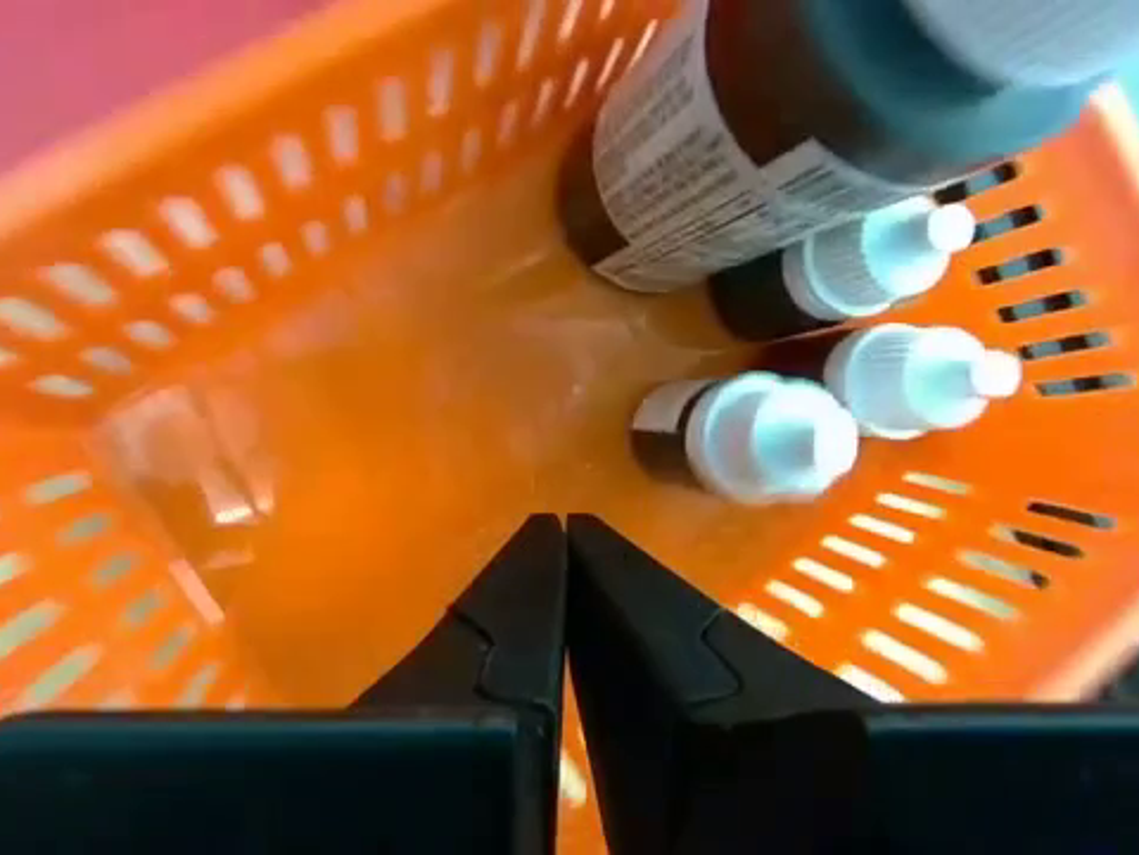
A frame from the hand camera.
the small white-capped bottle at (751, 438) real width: 19 millimetres
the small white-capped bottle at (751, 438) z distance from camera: 110 millimetres
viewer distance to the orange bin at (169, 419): 128 millimetres
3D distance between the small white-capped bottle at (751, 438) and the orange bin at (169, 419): 92 millimetres
